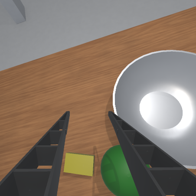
- For this image, is the camera closer to pixel column 192, row 44 or not, when compared with the bowl located at column 174, row 104? True or false?
- False.
- Measure the straight-line distance from the block located at column 79, row 164 to the bowl located at column 174, row 104. Use a full sentence.
- A string stretched from the block located at column 79, row 164 to the bowl located at column 174, row 104 would measure 0.193 meters.
- Given the ball located at column 118, row 174 and the block located at column 79, row 164, return the one farther from the camera. Use a full sentence.
- Given the ball located at column 118, row 174 and the block located at column 79, row 164, the farther one from the lens is the block.
- Say the depth of pixel column 155, row 89. Use a full sentence.
- Seen from the camera, pixel column 155, row 89 lies at a depth of 0.246 meters.
- How far is it from pixel column 192, row 44 over to pixel column 82, row 106? Use a full sentence.
- A string stretched from pixel column 192, row 44 to pixel column 82, row 106 would measure 0.257 meters.
